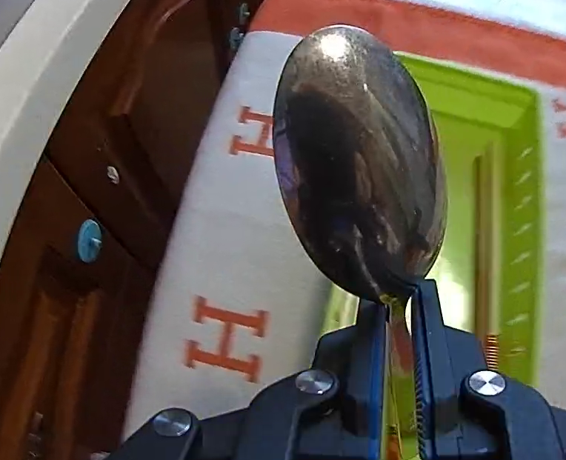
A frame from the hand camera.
Which is the far one, the white counter at pixel (x=44, y=48) or the green tray at pixel (x=522, y=137)?
The green tray.
Is the surface at (x=307, y=96) nearer the camera than the surface at (x=521, y=430), or is it the reverse?
The surface at (x=521, y=430).
What's the camera depth reading for the metal spoon at pixel (x=359, y=159)?
~9 cm.
Report the depth value at the surface at (x=172, y=320).
~28 cm.
